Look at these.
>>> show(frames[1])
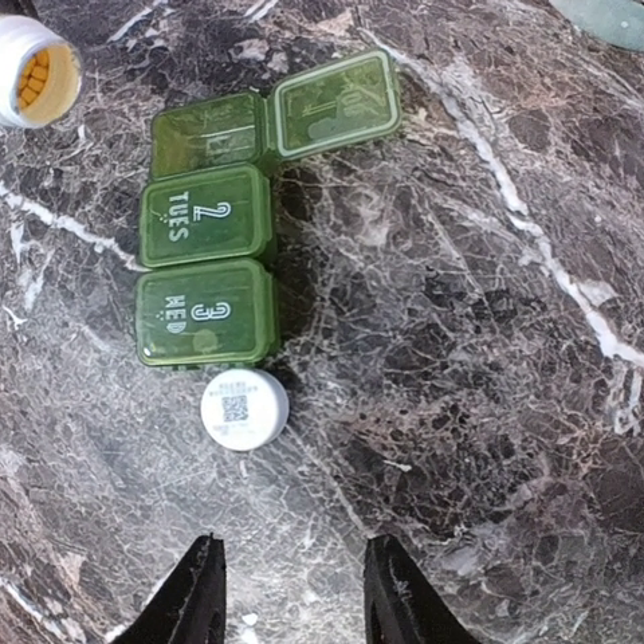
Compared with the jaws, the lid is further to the left in the image.
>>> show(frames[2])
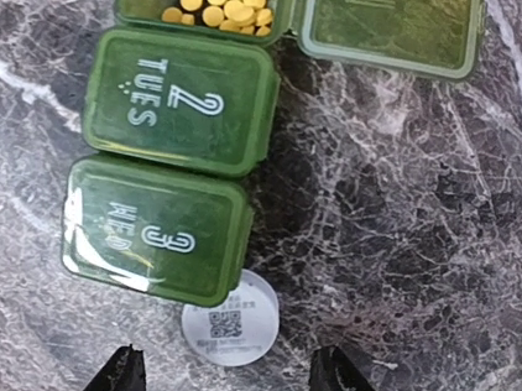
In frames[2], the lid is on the left.
